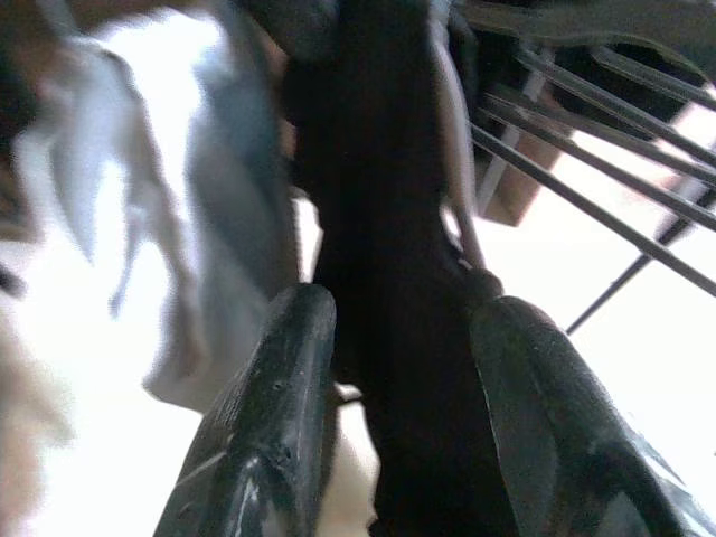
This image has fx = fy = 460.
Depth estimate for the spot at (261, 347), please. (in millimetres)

Approximately 72 mm

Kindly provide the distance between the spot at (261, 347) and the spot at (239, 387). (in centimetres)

Approximately 0.9 cm

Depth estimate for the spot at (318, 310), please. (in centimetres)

Approximately 8.1 cm

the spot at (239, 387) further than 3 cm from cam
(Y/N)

Y

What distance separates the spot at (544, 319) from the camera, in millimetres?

Approximately 82 mm

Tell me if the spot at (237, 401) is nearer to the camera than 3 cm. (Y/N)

N

